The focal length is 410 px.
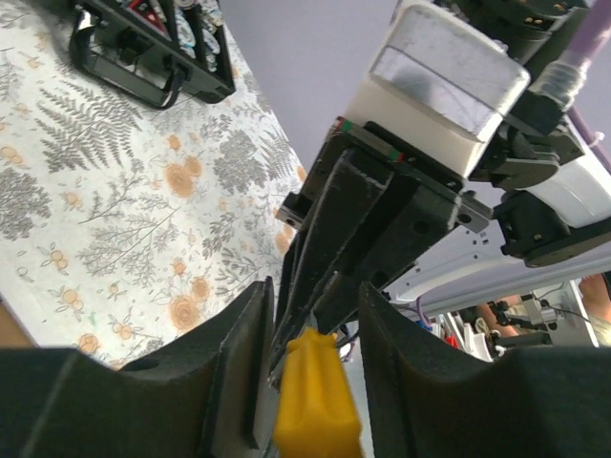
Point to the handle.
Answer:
(318, 391)

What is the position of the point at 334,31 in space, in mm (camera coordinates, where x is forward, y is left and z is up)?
(791, -57, 382)

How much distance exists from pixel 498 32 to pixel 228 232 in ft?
1.480

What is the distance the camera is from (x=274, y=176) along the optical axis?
29.42 inches

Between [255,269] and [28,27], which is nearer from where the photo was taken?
[28,27]

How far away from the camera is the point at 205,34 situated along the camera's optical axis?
0.611 m

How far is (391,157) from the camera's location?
0.545ft

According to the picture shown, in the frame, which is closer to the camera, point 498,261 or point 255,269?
point 498,261

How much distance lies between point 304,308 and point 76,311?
0.257m

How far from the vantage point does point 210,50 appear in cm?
61.4

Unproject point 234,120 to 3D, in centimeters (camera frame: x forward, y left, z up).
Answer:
(69.8, 11.9, 18.3)

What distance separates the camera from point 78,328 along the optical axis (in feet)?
1.150

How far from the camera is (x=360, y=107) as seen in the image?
0.168 m

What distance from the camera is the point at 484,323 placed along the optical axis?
1.506 meters

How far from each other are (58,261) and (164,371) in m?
0.346

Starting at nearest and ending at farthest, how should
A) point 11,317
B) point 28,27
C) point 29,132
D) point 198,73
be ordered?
point 11,317
point 29,132
point 28,27
point 198,73

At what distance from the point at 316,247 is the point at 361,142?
50 millimetres

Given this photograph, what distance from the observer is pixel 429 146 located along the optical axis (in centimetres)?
16.3
